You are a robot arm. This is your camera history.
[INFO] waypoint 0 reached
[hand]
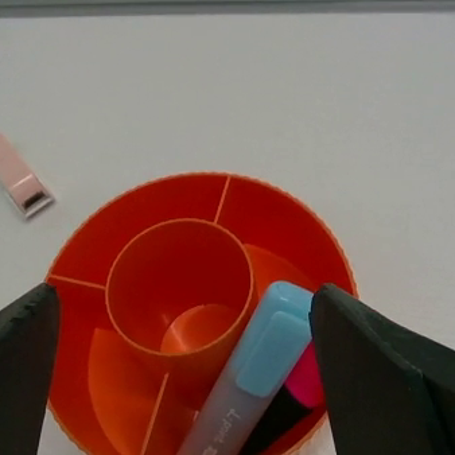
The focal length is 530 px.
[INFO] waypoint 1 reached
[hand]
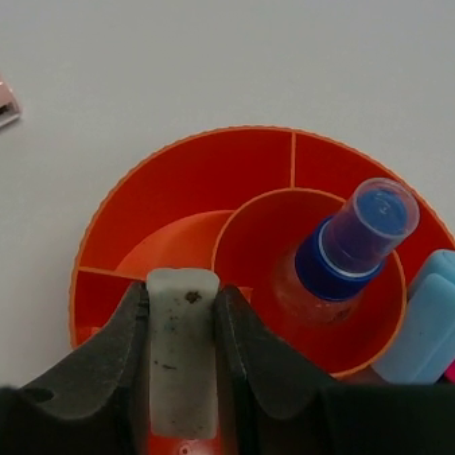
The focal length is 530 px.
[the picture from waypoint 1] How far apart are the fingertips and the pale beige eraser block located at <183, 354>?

My estimate: 0.015 metres.

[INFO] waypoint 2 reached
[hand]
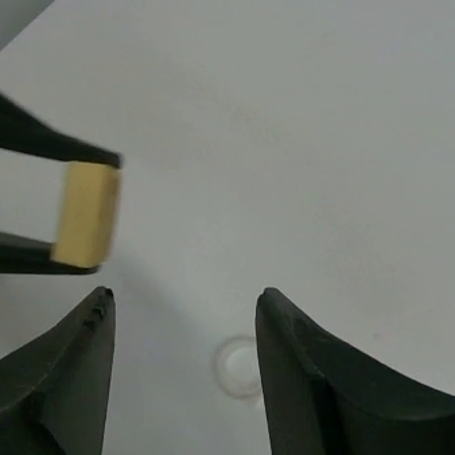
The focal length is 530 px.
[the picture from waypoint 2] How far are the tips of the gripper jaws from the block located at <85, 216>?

Something like 0.044 metres.

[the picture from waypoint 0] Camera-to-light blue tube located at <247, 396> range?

Estimated at 0.206 metres.

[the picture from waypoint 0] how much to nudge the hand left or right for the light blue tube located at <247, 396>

About 0.023 metres right, I think.

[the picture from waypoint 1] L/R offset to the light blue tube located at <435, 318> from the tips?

Something like 0.074 metres right.

